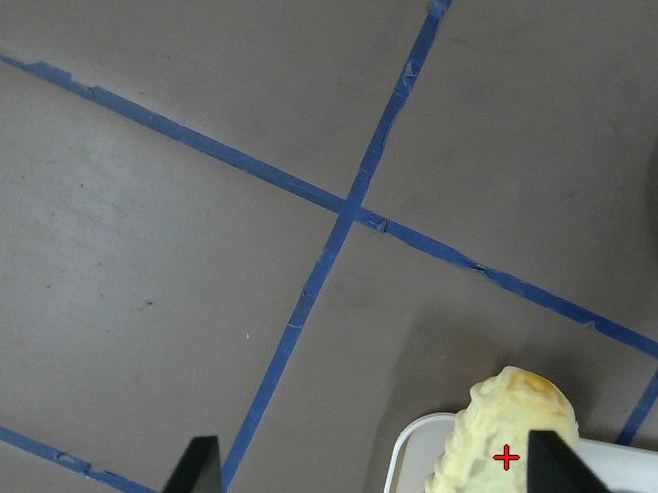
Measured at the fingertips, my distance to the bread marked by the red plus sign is 16 cm.
